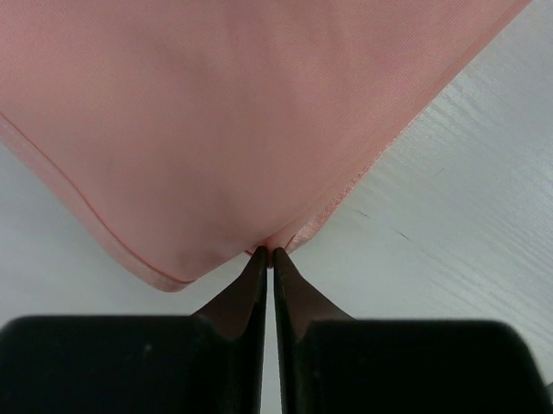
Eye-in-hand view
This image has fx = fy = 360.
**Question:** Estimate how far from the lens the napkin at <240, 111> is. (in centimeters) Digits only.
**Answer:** 13

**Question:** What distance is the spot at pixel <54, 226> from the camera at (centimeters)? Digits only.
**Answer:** 16

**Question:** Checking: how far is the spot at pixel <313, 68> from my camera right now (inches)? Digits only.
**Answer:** 5

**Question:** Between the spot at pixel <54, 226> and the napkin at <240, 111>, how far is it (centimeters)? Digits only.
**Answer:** 10

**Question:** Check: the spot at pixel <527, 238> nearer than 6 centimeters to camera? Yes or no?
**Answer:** No

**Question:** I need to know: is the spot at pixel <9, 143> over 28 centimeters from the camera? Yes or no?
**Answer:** No

